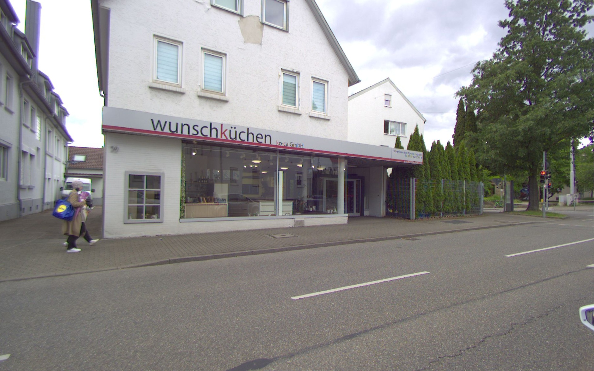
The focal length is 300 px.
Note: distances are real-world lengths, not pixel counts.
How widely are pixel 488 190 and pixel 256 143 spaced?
167 feet

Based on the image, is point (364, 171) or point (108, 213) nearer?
point (108, 213)

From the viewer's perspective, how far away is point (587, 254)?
7.27 m

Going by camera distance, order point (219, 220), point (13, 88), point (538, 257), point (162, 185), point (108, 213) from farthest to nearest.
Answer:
point (13, 88) → point (219, 220) → point (162, 185) → point (108, 213) → point (538, 257)

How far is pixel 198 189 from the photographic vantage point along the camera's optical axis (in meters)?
13.8

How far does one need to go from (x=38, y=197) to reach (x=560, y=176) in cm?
6390

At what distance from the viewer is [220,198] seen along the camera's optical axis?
11.2m

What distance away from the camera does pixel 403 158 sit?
1499 centimetres

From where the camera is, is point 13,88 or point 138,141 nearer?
point 138,141

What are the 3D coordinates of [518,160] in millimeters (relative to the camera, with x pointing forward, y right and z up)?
(25319, 18245, 2167)

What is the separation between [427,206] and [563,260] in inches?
393

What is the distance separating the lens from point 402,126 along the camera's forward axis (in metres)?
33.5

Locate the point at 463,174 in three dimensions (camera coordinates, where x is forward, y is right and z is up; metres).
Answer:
(18.99, 10.24, 0.82)

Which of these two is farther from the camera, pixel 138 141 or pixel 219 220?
pixel 219 220

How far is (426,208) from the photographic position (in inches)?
655

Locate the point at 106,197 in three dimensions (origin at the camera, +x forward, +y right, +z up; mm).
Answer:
(8745, -5545, -266)

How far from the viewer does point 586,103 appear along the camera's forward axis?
2003cm

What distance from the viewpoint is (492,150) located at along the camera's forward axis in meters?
23.5

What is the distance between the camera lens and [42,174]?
19683 millimetres

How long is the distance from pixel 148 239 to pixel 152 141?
114 inches

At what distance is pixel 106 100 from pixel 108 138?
3.41 feet

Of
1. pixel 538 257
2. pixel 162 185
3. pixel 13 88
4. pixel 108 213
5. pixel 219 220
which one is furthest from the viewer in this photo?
pixel 13 88

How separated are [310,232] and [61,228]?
683 centimetres
